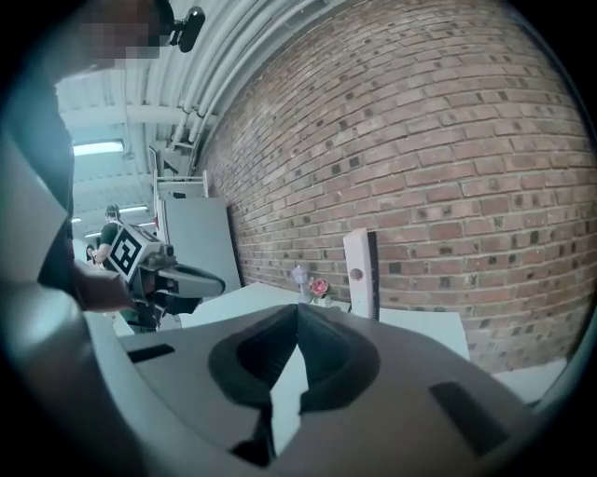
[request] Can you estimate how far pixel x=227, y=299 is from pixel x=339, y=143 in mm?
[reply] Measured in 3D, the distance from pixel x=339, y=143 to pixel x=227, y=299 is 1062 millimeters.
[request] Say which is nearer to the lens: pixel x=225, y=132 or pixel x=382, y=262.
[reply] Comparing pixel x=225, y=132 with pixel x=382, y=262, the nearer to the camera is pixel x=382, y=262.
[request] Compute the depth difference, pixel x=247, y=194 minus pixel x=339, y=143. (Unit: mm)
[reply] The camera's distance to pixel x=247, y=194 is greater than its distance to pixel x=339, y=143 by 492 millimeters.
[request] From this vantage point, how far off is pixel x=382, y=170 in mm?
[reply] The range from the camera to pixel x=382, y=170 is 418 millimeters.
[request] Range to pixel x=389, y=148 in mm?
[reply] From the lens, pixel x=389, y=148 is about 385 millimeters away.
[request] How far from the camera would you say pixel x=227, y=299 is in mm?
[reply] Pixel x=227, y=299 has a depth from the camera of 826 millimeters.
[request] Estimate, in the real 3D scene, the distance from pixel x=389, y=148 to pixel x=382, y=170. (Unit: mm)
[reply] The actual distance between pixel x=389, y=148 and pixel x=382, y=170 is close to 83 millimeters.
